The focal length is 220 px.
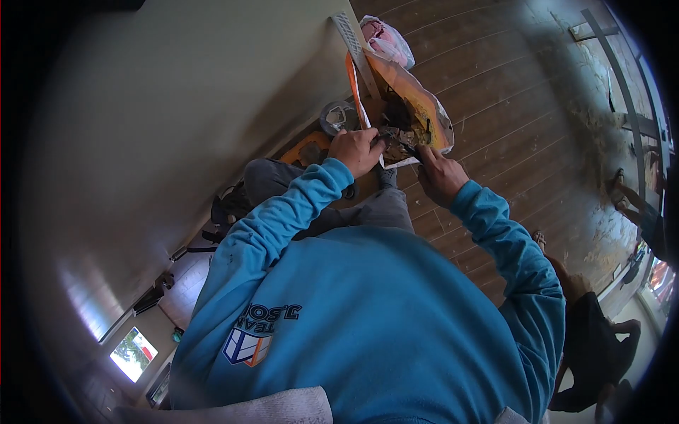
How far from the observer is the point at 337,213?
62.1 cm

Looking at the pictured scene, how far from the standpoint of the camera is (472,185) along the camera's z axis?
33.1 centimetres

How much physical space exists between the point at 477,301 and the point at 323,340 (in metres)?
0.20

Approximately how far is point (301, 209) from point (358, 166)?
0.12 metres

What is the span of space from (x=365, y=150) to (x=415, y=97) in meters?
0.45

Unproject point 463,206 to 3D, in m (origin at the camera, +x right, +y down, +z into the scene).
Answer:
(0.187, -0.017, 0.326)

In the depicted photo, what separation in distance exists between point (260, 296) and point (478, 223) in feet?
1.10

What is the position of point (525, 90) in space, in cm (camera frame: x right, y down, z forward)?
(115.7, -83.6, 89.5)

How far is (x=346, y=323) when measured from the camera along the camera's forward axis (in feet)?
0.66

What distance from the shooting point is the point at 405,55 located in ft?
2.75

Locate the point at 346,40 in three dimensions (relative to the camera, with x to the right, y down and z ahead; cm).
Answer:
(-1.1, -46.9, 43.6)

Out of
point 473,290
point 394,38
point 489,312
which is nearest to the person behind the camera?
point 489,312

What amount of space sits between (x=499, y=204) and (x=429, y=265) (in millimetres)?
161

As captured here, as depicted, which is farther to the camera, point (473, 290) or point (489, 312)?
point (473, 290)

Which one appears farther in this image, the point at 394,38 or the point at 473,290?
the point at 394,38

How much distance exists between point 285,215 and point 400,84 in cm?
61.5

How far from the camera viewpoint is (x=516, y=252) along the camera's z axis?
0.26m

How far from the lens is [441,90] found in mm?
1004

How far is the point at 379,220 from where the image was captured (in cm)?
59.3

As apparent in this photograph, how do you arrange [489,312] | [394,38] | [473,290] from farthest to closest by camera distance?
[394,38]
[473,290]
[489,312]

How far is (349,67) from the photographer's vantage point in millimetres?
496

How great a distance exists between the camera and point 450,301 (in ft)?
0.78
